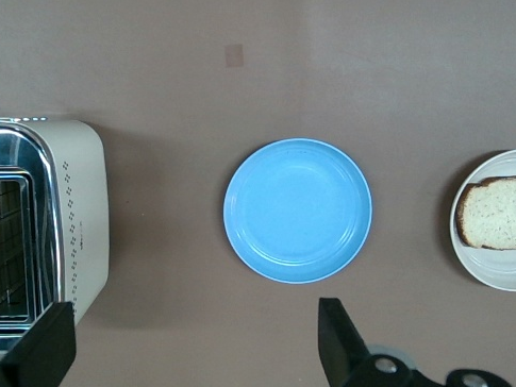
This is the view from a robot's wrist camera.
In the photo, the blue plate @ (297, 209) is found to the right of the gripper.
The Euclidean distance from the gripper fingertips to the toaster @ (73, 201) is 303 millimetres.
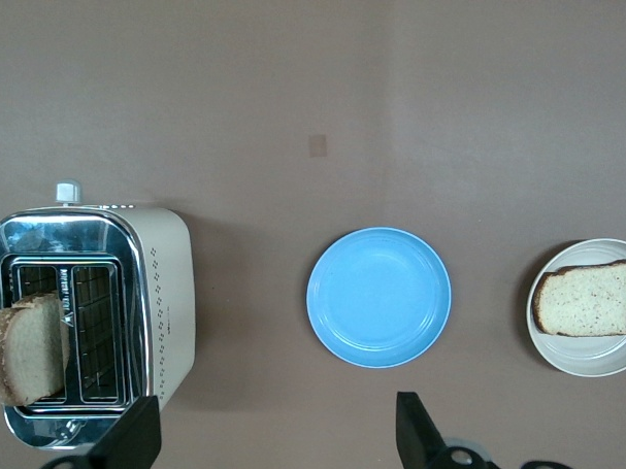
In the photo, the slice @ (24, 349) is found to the left of the gripper.
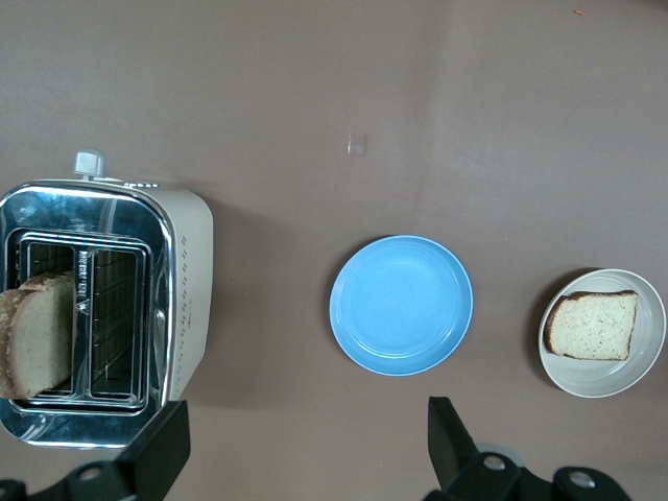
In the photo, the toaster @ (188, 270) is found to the left of the gripper.
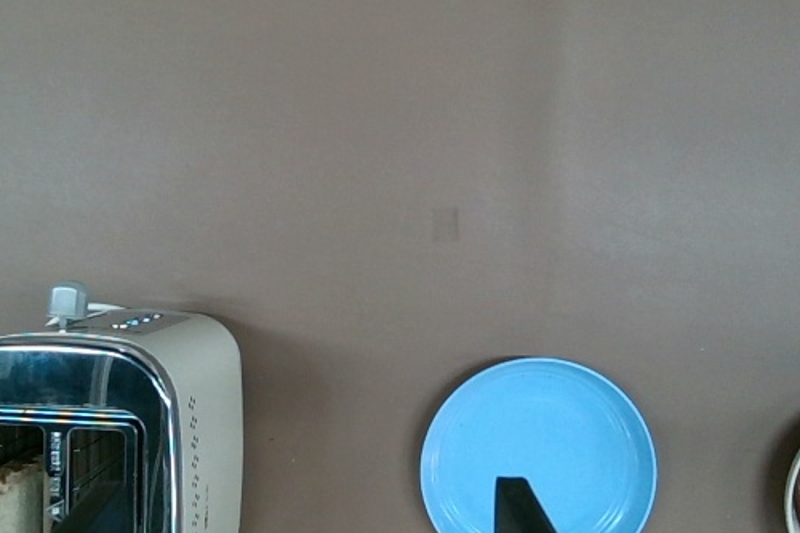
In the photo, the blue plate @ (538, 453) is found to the right of the gripper.
